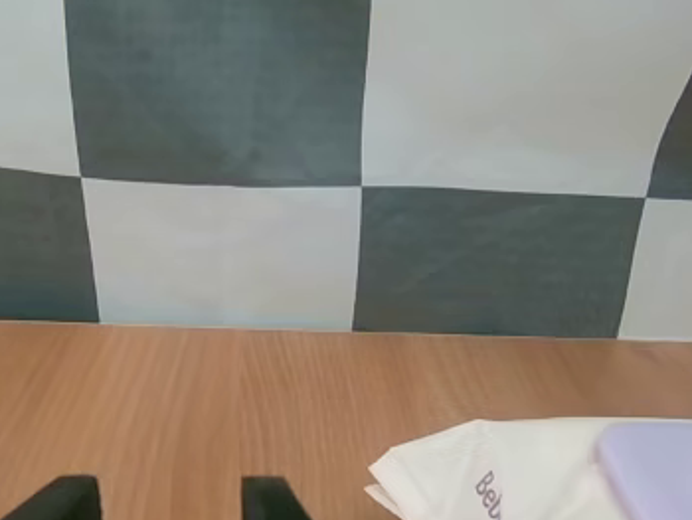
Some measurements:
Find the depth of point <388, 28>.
Approximately 15.6 in
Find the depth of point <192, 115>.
Approximately 16.0 in
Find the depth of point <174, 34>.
Approximately 15.3 in
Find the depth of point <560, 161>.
Approximately 17.0 in
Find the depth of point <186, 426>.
Approximately 14.3 in
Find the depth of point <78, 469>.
Approximately 12.9 in
